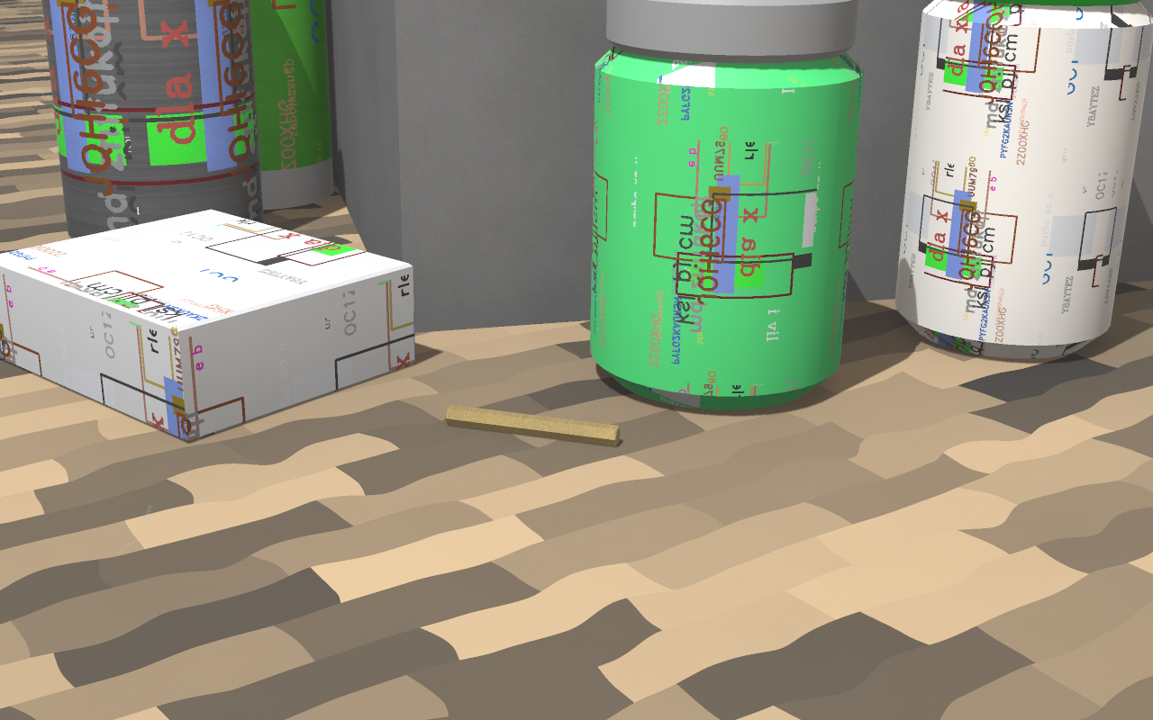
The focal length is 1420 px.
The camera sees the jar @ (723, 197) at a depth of 32.9 centimeters.
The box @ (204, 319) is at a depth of 32.6 centimeters.
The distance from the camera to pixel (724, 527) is 29.2 centimeters.
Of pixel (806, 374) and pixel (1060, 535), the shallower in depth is pixel (1060, 535).
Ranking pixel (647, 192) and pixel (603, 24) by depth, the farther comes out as pixel (603, 24).
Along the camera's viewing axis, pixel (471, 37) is 38.2 centimeters out.
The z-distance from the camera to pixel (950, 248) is 38.5 centimeters.
